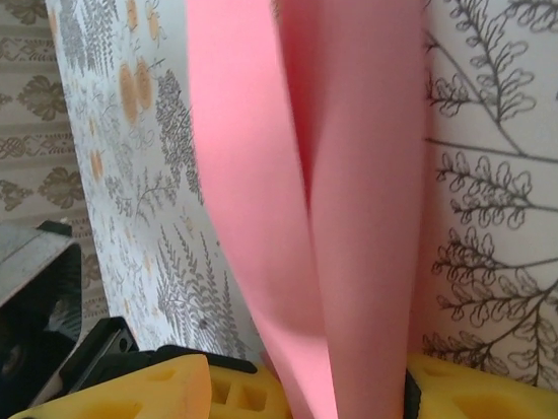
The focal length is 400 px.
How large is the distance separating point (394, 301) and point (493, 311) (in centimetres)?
1.9

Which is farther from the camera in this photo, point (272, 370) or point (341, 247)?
point (272, 370)

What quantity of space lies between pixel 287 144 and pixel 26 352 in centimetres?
9.5

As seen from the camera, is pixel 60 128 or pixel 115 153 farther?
pixel 60 128

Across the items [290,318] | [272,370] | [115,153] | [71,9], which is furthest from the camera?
[71,9]

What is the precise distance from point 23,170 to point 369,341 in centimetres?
68.7

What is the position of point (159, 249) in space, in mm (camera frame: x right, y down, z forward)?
(-83, 28, 279)

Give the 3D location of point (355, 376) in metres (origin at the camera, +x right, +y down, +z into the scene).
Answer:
(0.016, 0.034, 0.079)

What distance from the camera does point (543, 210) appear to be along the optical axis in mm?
63

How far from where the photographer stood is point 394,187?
0.075 metres

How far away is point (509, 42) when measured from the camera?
0.208ft

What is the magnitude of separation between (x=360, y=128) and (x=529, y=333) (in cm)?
4.8

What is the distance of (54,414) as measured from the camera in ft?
0.211

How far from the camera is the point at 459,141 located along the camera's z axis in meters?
0.074

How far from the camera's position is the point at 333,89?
0.246ft

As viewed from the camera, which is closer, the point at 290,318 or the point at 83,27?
the point at 290,318

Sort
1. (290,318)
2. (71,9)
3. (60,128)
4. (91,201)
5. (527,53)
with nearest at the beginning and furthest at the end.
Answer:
(527,53) < (290,318) < (71,9) < (91,201) < (60,128)

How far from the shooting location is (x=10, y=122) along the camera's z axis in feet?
1.989

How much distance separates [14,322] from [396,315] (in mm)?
93

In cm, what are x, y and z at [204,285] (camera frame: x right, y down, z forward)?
(-4.0, 4.1, 21.4)

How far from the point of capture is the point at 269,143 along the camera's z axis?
9.0 centimetres

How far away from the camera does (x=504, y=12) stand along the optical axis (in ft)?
0.207

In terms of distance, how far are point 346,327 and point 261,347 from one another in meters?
0.098
